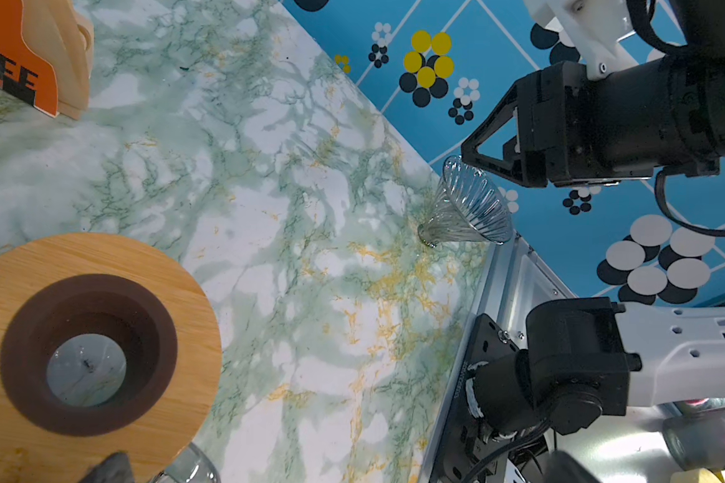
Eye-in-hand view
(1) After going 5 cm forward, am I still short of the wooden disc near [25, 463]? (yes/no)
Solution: No.
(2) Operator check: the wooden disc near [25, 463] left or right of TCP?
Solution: left
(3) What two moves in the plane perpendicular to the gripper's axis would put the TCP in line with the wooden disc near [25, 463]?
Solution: 10.0 cm left and 3.7 cm down.
